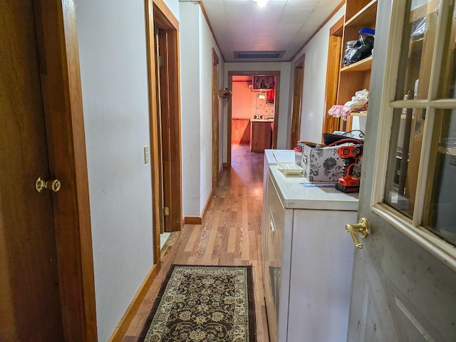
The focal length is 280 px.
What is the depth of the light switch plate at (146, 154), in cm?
190.0
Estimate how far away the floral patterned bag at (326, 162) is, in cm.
141.7
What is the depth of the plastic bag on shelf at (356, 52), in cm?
195.2
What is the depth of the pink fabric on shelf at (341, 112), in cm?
220.9
